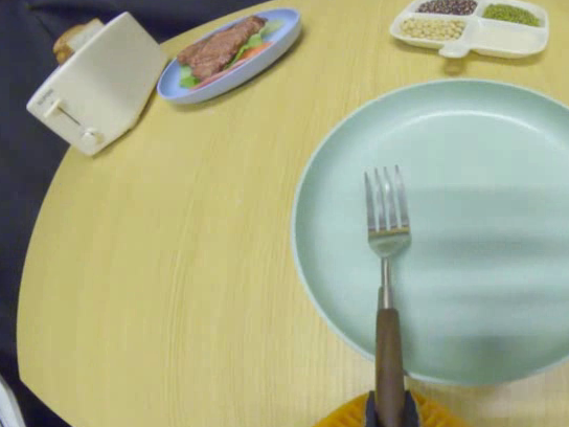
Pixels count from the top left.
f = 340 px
What depth would a depth sensor at the camera report for point (556,402)? Answer in centimetres. Format: JSON
=> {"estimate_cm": 10.1}
Looking at this photo, what's the depth of point (158,321)? Answer in centimetres. Format: JSON
=> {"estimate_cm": 23.8}
Which is further into the scene, point (411,285) or point (264,18)? Format: JSON
=> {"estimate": "point (264,18)"}
Verify: point (304,5) has smaller depth from the camera than point (536,425). Format: JSON
=> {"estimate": false}
Calculate the distance from point (264,18) to point (158,321). Answer in centimetres. Format: JSON
=> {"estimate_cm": 44.3}
Work out how far point (536,425) is from point (334,207). Answer in centimetres. Format: JSON
=> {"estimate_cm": 18.6}
How far is point (411,285) to point (304,5)? Answer in centimetres. Format: JSON
=> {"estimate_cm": 52.9}
I want to know how far point (334,207) is from the camera. Answer in centimetres. Format: JSON
=> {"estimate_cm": 20.4}
